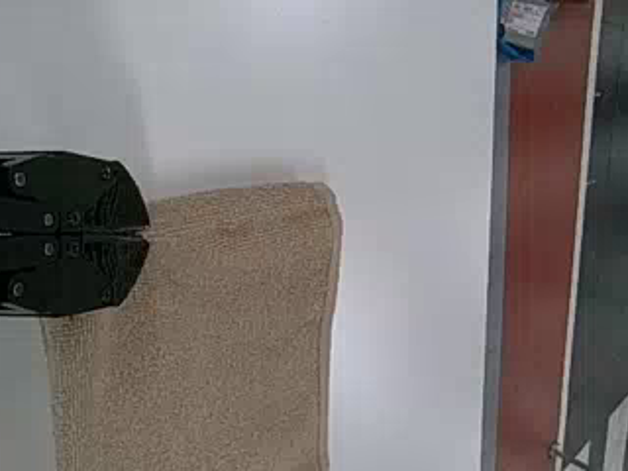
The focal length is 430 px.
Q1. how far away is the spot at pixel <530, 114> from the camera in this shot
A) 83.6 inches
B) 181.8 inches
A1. A) 83.6 inches

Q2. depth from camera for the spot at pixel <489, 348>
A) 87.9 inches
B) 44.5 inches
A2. A) 87.9 inches

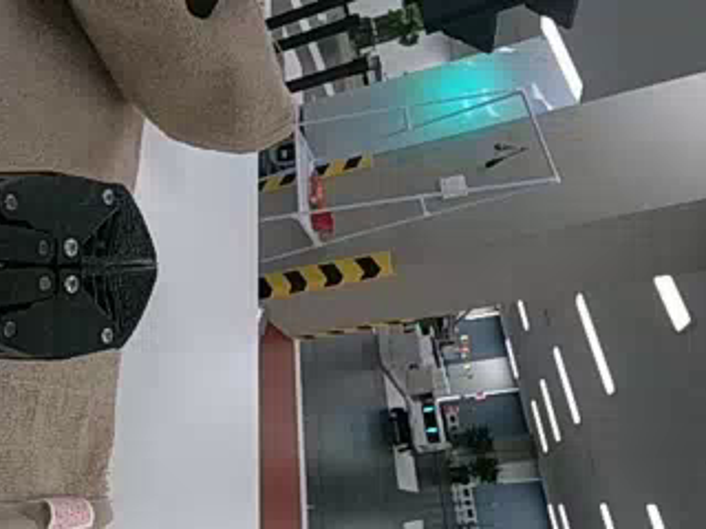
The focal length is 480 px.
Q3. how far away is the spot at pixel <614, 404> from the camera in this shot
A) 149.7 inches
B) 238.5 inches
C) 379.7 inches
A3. B) 238.5 inches

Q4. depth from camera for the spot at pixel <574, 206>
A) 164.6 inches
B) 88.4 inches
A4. B) 88.4 inches

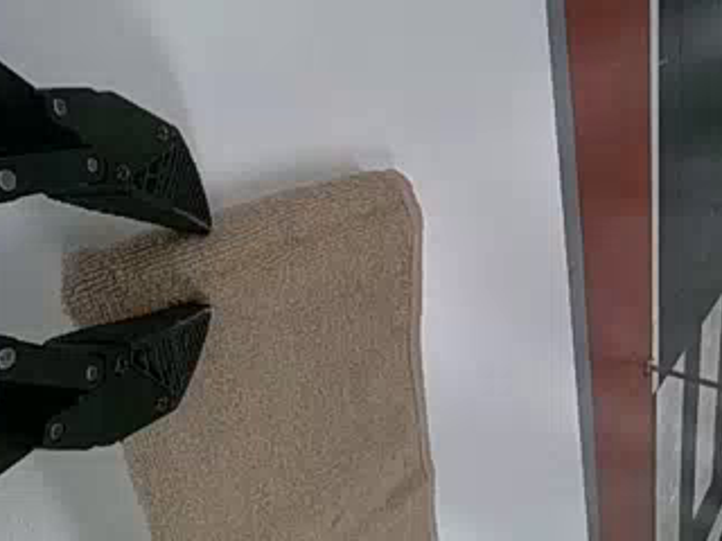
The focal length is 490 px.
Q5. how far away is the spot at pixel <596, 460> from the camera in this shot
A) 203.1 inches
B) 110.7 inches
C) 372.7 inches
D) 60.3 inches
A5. B) 110.7 inches

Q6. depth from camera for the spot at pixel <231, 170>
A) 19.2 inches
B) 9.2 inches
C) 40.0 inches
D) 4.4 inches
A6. B) 9.2 inches

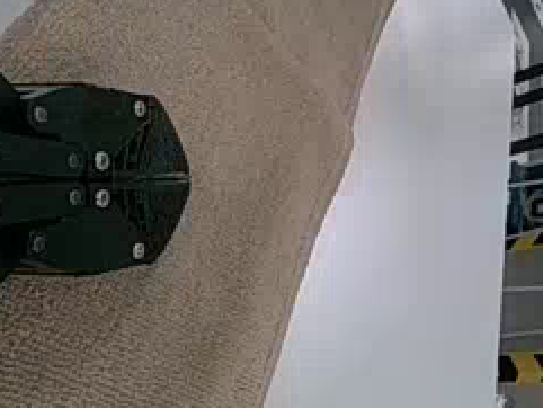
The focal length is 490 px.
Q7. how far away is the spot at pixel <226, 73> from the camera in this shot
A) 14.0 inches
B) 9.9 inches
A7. B) 9.9 inches

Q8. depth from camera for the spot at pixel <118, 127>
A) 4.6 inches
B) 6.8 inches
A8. B) 6.8 inches

